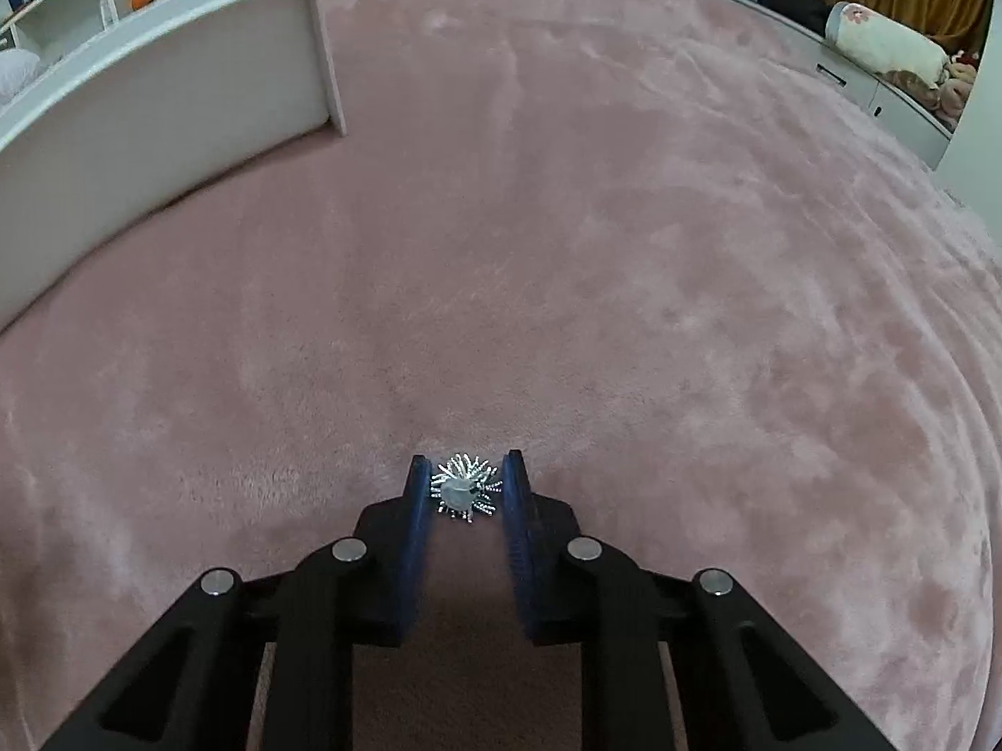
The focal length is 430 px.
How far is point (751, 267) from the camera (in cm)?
15.7
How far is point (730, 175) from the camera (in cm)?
19.3
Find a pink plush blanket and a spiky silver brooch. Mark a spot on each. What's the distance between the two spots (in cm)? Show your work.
Pink plush blanket: pixel (592, 235), depth ≈ 16.3 cm
Spiky silver brooch: pixel (466, 484), depth ≈ 11.5 cm
Gap across the image ≈ 9.7 cm
Depth gap = 16.3 − 11.5 = 4.8 cm
Straight-line distance = √(gap across the image² + depth gap²) = √(9.7² + 4.8²) = 10.8 cm
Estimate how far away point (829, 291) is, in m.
0.151
